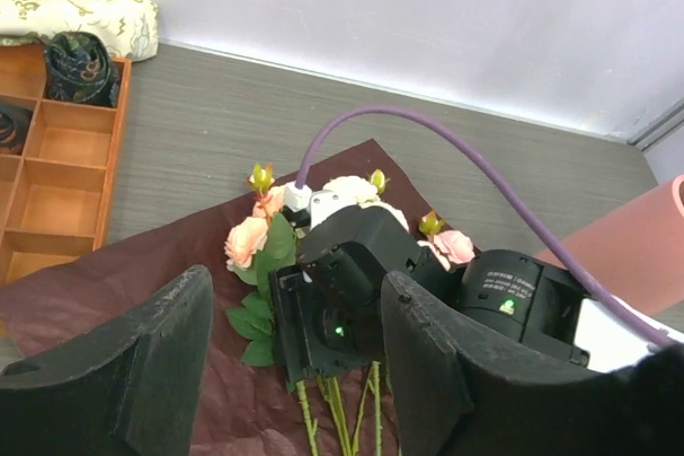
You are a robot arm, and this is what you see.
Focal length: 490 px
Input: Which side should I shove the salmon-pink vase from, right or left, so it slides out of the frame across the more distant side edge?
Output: right
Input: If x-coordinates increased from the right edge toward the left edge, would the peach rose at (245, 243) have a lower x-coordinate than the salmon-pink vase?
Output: no
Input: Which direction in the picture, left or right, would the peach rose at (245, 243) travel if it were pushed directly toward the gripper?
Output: right
